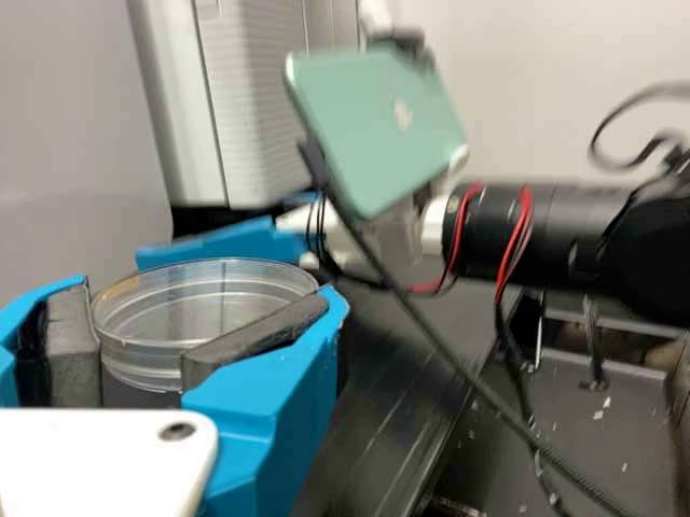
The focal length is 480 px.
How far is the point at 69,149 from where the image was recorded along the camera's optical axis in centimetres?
46.5

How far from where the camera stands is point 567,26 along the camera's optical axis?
710mm

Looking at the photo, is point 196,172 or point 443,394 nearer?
point 443,394

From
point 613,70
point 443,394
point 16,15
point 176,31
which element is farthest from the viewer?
point 613,70

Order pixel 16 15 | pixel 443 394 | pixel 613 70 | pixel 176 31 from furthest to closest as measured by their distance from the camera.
pixel 613 70, pixel 176 31, pixel 16 15, pixel 443 394

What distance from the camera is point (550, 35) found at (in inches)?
28.49

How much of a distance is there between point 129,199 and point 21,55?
0.170m

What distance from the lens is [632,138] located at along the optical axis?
2.423 feet

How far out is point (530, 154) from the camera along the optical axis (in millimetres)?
800

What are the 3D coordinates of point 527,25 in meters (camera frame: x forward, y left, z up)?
(0.731, -0.279, 0.344)

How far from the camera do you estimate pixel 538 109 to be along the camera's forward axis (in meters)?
0.769

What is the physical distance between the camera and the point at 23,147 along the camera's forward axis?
1.388ft

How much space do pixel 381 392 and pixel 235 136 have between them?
34.9 centimetres

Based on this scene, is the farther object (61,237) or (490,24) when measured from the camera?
(490,24)

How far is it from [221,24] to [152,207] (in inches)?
8.51

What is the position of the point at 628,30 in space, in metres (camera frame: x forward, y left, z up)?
(0.681, -0.402, 0.315)

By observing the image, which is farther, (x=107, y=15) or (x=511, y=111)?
(x=511, y=111)

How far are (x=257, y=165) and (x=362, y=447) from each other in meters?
0.363

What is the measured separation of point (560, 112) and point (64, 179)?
2.256 feet

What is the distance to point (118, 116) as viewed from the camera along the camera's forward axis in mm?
510

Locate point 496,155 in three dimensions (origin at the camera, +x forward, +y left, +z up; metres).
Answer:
(0.824, -0.263, 0.168)

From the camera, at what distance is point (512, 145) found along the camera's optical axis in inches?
31.79

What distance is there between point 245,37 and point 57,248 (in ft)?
0.914
